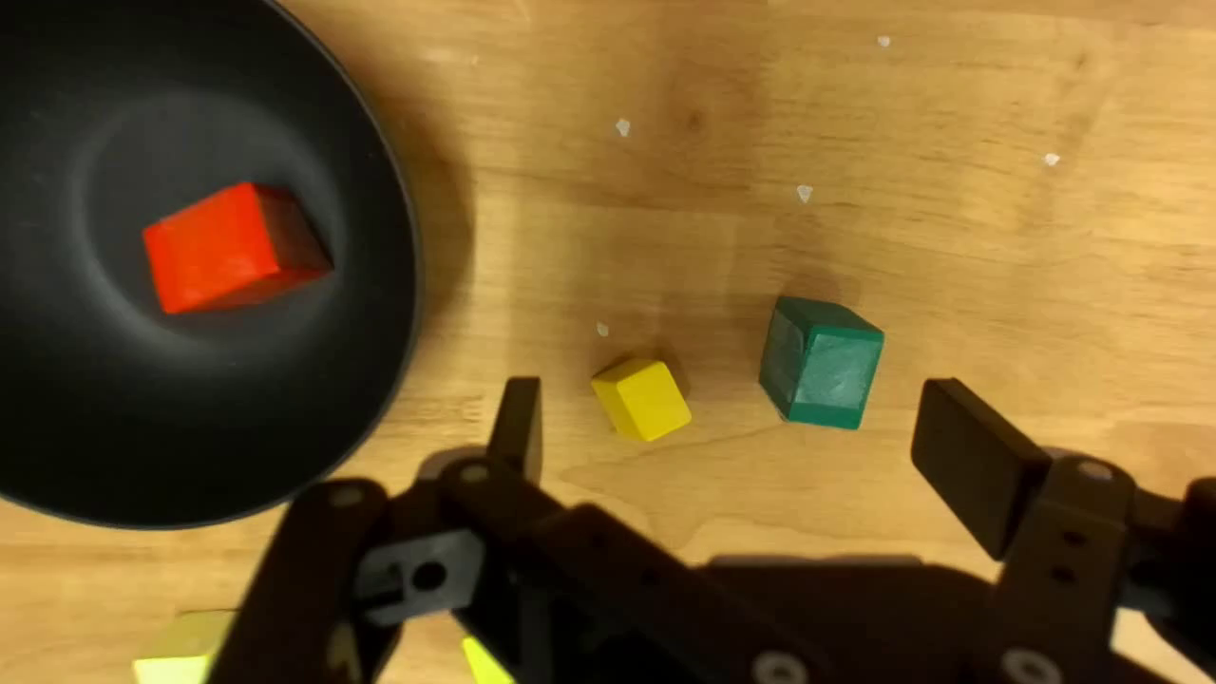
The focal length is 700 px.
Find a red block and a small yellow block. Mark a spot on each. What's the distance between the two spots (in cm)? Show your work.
Red block: pixel (224, 248), depth ~ 21.9 cm
Small yellow block: pixel (643, 399), depth ~ 26.3 cm
Difference in the image plane ~ 14.3 cm
Depth difference = 26.3 - 21.9 = 4.4 cm
Straight-line distance = sqrt(difference in the image plane**2 + depth difference**2) = sqrt(14.3**2 + 4.4**2) = 15.0 cm
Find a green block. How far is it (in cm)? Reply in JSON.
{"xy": [827, 366], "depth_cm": 24.0}
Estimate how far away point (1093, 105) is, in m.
0.259
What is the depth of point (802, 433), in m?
0.293
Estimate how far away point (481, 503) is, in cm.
10.6
